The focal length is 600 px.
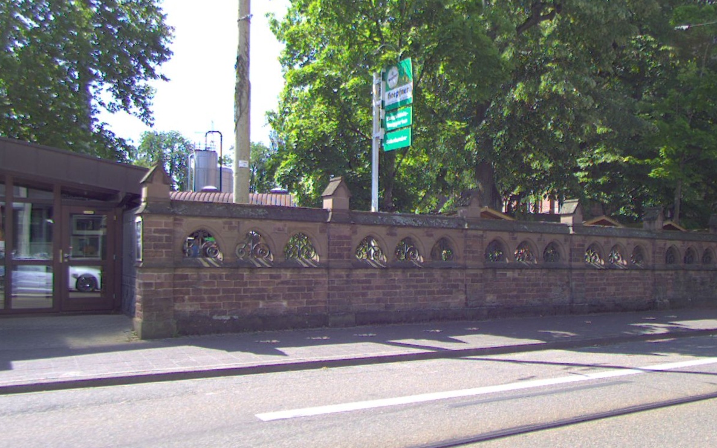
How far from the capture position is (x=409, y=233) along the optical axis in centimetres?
1287

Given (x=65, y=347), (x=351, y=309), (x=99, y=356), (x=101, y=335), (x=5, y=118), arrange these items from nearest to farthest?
(x=99, y=356) → (x=65, y=347) → (x=101, y=335) → (x=351, y=309) → (x=5, y=118)

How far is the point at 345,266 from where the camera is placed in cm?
1189

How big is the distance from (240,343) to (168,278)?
179 cm

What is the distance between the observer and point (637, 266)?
663 inches

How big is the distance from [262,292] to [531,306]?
707 cm

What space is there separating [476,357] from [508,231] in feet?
18.6

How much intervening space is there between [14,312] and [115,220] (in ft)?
8.14

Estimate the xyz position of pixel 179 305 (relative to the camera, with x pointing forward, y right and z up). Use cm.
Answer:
(1019, -308, -134)

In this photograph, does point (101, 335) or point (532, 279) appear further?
point (532, 279)

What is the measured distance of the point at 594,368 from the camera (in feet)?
26.9

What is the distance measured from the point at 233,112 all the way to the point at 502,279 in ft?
23.6

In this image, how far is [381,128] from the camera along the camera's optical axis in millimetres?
12805

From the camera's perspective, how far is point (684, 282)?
18.0 m

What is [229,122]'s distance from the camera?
11671 millimetres

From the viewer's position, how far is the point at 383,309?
12.3 meters

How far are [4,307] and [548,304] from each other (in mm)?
12046

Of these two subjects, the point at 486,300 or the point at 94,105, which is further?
the point at 94,105

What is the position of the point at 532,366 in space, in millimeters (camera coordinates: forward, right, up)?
(8459, 2497, -1966)

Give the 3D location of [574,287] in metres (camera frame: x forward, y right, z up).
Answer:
(15.36, 5.58, -1.58)

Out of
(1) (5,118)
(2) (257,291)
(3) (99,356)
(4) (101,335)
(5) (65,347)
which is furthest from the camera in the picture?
(1) (5,118)

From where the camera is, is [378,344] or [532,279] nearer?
[378,344]

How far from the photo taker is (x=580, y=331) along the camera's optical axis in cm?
1211
